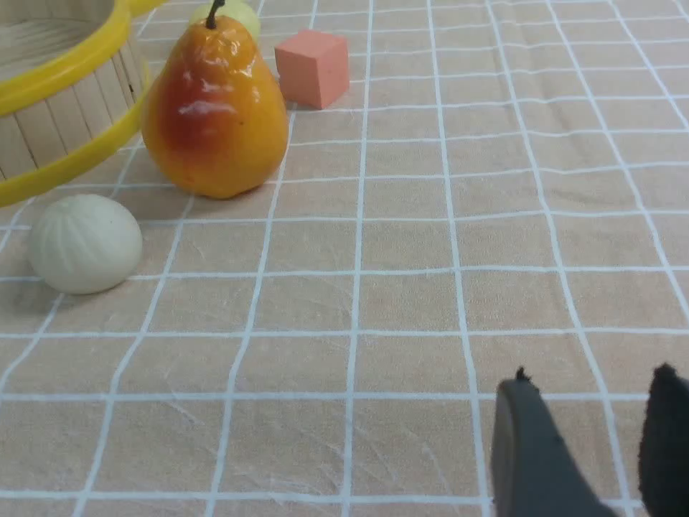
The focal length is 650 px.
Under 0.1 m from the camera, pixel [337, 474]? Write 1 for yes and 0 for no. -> 0
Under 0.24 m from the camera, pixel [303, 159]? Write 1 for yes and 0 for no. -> 0
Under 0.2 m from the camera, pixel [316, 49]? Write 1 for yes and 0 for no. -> 0
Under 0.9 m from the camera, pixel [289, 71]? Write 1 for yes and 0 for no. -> 1
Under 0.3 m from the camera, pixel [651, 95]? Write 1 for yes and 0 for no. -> 0
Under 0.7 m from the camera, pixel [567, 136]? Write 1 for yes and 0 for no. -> 1
